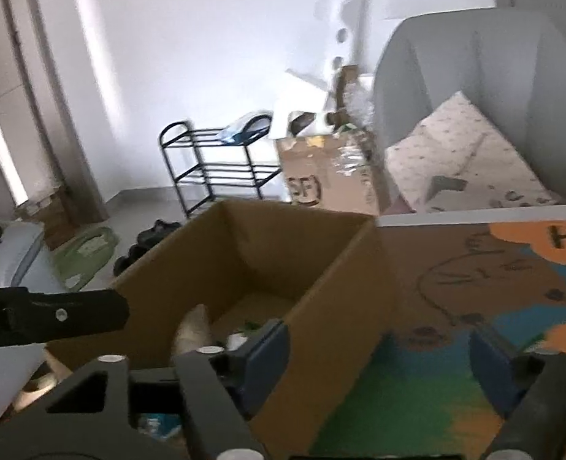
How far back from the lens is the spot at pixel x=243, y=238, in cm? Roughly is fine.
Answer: Estimated at 40 cm.
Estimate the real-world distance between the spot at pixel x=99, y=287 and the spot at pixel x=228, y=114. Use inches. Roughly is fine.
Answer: Roughly 41 in.
